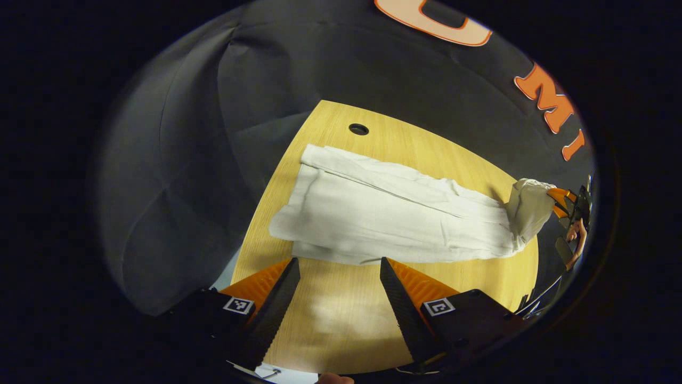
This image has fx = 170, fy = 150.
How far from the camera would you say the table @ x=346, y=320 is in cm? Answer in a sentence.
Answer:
The table @ x=346, y=320 sits about 18.2 centimetres away.
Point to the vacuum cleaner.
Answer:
The camera can't see the vacuum cleaner from here.
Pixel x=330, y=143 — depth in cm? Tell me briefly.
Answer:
Roughly 37.6 centimetres.
